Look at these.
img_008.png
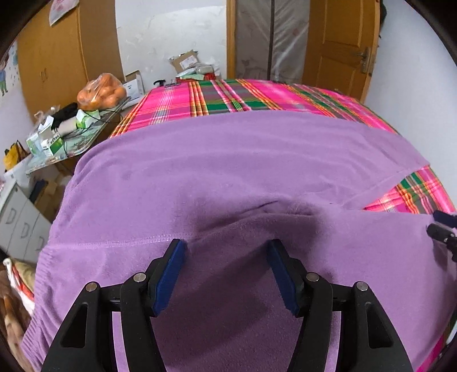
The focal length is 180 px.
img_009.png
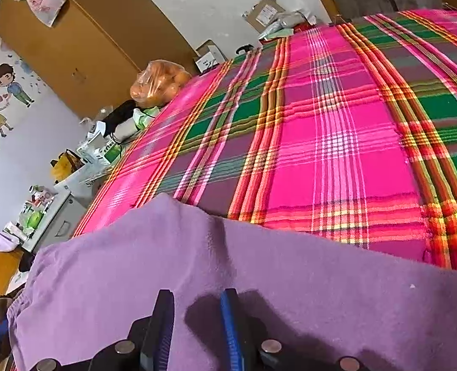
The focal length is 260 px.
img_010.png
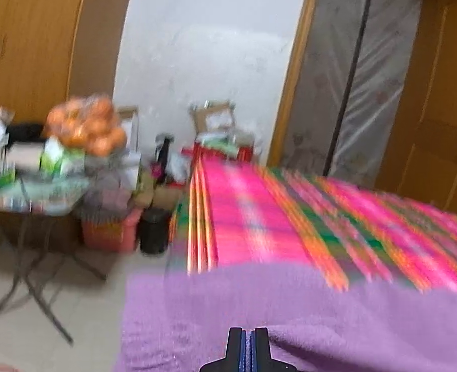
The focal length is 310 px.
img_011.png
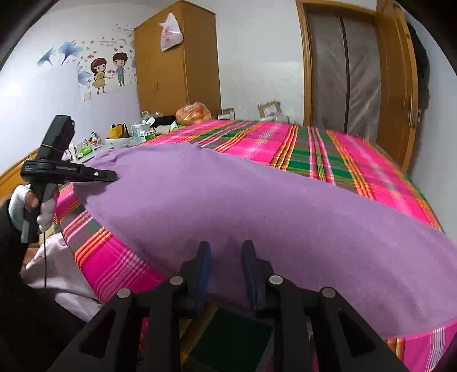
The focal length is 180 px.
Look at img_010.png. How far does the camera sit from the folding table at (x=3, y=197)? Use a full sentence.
The distance between the camera and the folding table at (x=3, y=197) comes out to 648 mm.

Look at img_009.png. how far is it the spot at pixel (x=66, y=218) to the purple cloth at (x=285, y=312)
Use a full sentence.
The distance from the spot at pixel (x=66, y=218) to the purple cloth at (x=285, y=312) is 1409 mm.

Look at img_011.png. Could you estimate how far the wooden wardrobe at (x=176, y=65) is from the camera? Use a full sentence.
The wooden wardrobe at (x=176, y=65) is at a depth of 1208 mm.

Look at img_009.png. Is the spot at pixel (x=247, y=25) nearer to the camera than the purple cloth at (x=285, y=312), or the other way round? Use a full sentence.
Of the purple cloth at (x=285, y=312) and the spot at pixel (x=247, y=25), the one in front from the camera's view is the purple cloth at (x=285, y=312).

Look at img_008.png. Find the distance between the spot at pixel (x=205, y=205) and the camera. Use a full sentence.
Relative to the camera, the spot at pixel (x=205, y=205) sits at a depth of 135 mm.

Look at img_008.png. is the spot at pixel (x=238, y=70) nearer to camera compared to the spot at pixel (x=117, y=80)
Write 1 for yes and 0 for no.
0

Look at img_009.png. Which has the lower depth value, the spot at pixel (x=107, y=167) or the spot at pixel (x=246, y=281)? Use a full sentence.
In the depth comparison of the spot at pixel (x=107, y=167) and the spot at pixel (x=246, y=281), the closer one is the spot at pixel (x=246, y=281).

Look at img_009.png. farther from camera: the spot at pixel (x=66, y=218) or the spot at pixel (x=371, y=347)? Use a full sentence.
Seen from the camera, of the spot at pixel (x=66, y=218) and the spot at pixel (x=371, y=347) the further one is the spot at pixel (x=66, y=218).

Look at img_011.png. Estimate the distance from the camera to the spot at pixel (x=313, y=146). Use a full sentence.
In camera coordinates, the spot at pixel (x=313, y=146) has a depth of 376 mm.

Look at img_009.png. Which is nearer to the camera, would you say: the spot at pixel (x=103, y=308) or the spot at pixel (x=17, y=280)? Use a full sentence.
The spot at pixel (x=103, y=308) and the spot at pixel (x=17, y=280) differ in depth, and the closer of them is the spot at pixel (x=103, y=308).

